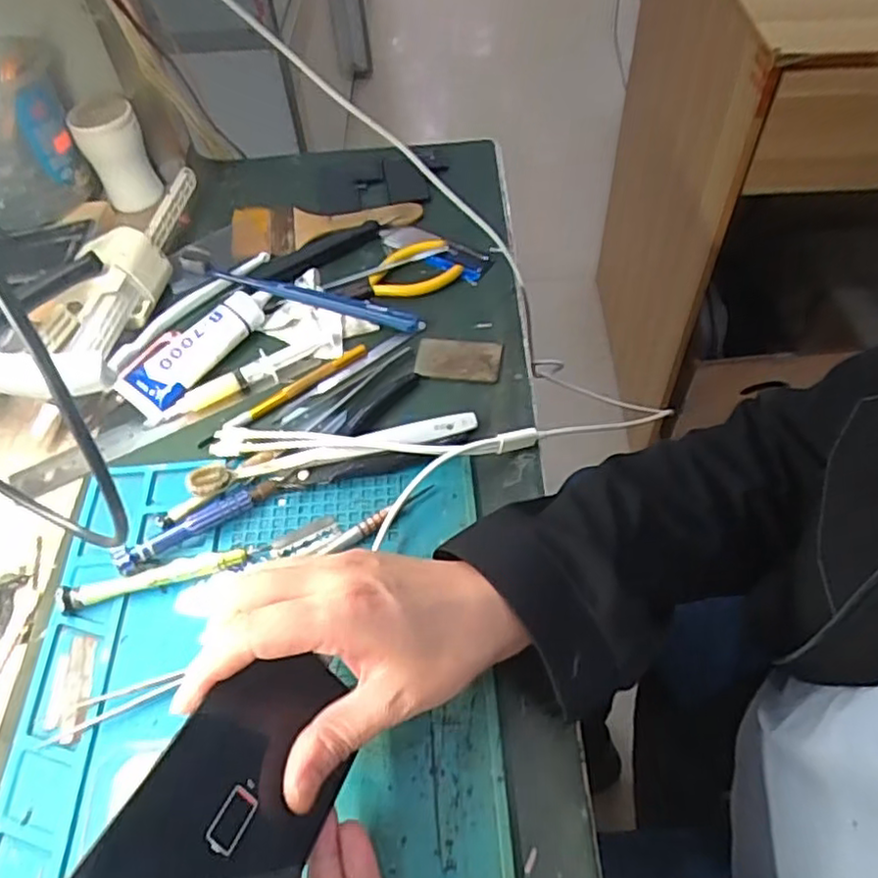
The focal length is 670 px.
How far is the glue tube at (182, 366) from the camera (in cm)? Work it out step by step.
Edges: (136, 409), (262, 293)
Real size parallel to the image plane ≈ 12.6 cm
Size in the image = √((262 - 136)² + (409 - 293)²) = 171 px
Distance = focal length · real size / size in the image = 670 · 12.6 / 171 = 49.4 cm
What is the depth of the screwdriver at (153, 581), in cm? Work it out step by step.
Edges: (57, 601), (249, 554)
Real size parallel to the image plane ≈ 11.5 cm
Size in the image = √((249 - 57)² + (601 - 554)²) = 198 px
Distance = focal length · real size / size in the image = 670 · 11.5 / 198 = 38.9 cm
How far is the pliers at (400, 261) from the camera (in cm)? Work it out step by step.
Edges: (332, 290), (443, 239)
Real size parallel to the image plane ≈ 9.8 cm
Size in the image = √((443 - 332)² + (290 - 239)²) = 122 px
Distance = focal length · real size / size in the image = 670 · 9.8 / 122 = 53.8 cm
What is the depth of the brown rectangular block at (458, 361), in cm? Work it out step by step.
Edges: (415, 357), (501, 363)
Real size parallel to the image plane ≈ 6.2 cm
Size in the image = √((501 - 415)² + (363 - 357)²) = 86 px
Distance = focal length · real size / size in the image = 670 · 6.2 / 86 = 48.3 cm
